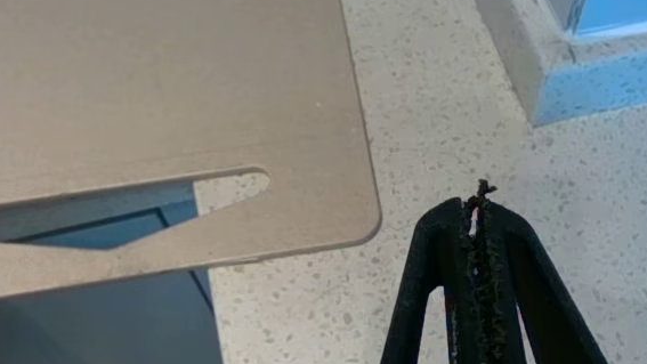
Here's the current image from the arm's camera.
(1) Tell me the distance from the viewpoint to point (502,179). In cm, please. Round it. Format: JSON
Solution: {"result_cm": 44}
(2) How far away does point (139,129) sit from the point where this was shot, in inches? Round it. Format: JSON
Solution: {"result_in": 18}
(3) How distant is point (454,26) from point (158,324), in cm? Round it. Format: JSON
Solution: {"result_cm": 30}
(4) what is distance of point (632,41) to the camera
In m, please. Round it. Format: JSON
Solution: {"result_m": 0.42}
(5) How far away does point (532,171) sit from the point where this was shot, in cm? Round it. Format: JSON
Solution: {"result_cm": 44}
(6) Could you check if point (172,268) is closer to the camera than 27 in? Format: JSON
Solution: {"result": true}
